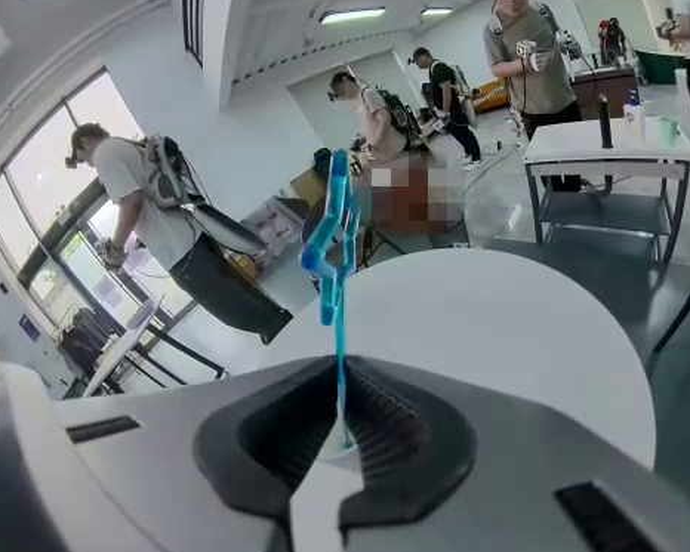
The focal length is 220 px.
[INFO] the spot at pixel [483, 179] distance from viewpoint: 2.23 meters.
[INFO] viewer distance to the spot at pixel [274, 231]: 3.24 meters.
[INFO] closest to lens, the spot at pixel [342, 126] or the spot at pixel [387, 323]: The spot at pixel [387, 323].
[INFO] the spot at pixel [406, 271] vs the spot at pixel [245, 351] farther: The spot at pixel [245, 351].
